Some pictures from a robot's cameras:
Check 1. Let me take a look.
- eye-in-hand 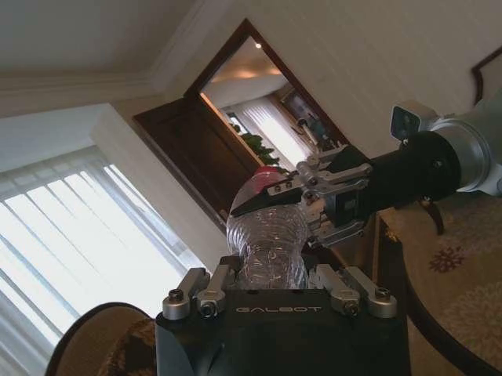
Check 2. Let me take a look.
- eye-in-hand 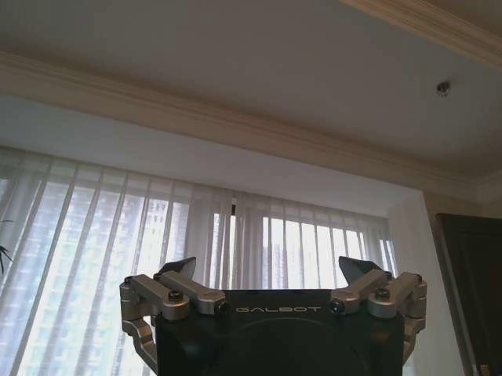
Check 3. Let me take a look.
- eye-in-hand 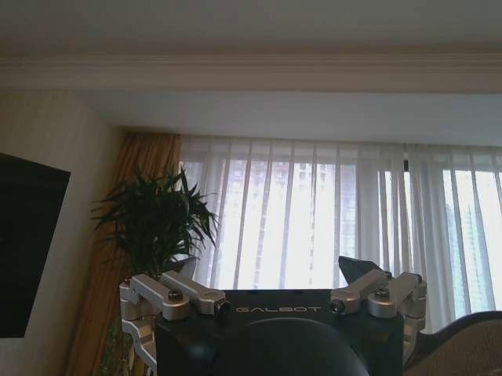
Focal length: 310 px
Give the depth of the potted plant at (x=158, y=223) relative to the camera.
1.79 m.

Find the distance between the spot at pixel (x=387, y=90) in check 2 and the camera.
1.84 m.

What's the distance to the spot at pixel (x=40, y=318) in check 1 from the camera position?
1.92 m.

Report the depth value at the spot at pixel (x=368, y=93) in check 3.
1.84 m.

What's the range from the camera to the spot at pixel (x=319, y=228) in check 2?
3.12 m.

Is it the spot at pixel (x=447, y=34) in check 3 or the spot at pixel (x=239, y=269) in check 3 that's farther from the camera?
The spot at pixel (x=239, y=269) in check 3.

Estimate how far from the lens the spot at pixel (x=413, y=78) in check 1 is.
1.98 m.

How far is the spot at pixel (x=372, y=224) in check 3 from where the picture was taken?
2.47 m.

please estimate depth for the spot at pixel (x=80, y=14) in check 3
1.76 m.

